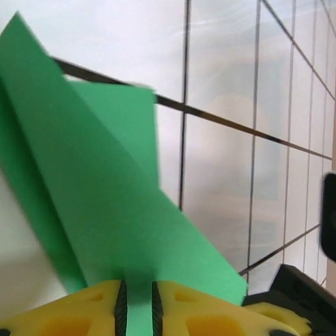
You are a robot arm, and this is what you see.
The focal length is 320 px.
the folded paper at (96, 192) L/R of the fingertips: left
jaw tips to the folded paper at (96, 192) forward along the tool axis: 0.6 centimetres
